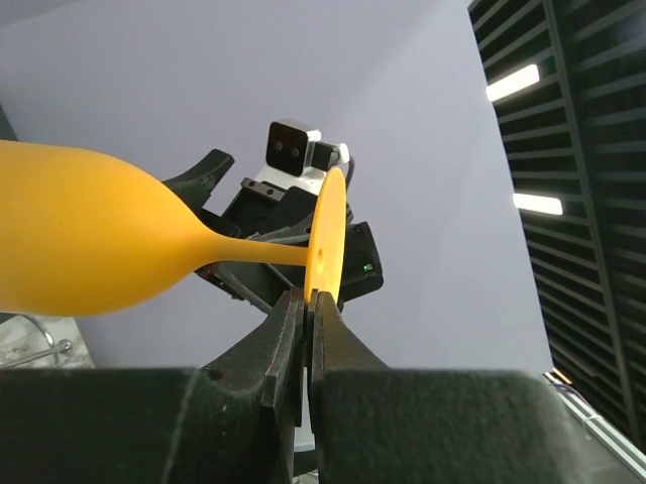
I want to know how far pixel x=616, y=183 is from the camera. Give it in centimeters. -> 208.4 centimeters
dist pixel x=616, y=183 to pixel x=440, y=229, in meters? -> 1.870 meters
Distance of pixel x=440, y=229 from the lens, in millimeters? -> 792 millimeters
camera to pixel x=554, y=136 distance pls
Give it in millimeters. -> 2500 millimeters
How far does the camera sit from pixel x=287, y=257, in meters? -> 0.162 meters
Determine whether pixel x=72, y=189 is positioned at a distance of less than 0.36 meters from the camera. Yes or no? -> yes
